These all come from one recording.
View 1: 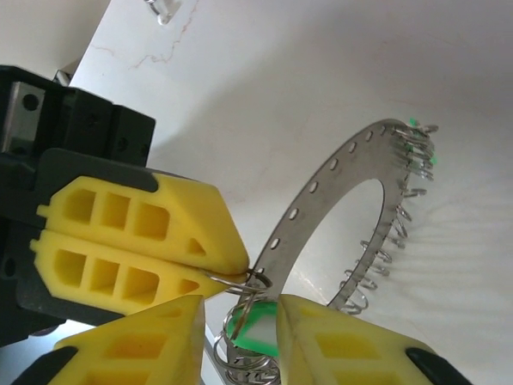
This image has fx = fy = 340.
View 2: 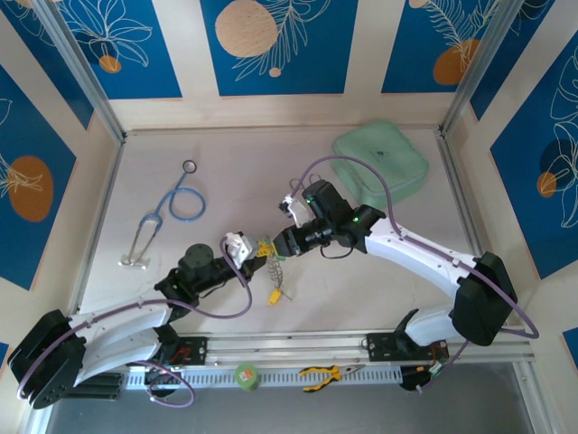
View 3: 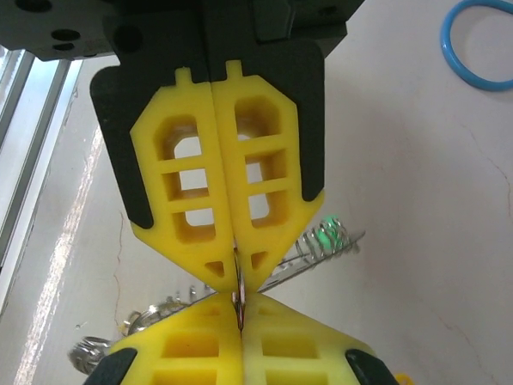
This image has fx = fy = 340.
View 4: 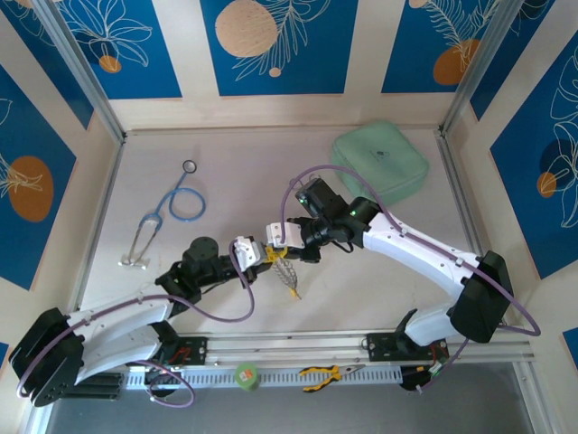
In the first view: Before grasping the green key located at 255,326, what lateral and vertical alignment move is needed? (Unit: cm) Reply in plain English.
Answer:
0.5 centimetres to the right and 1.5 centimetres down, roughly.
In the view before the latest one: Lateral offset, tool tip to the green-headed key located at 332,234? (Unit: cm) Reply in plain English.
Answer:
Best guess: 7.8 centimetres to the right.
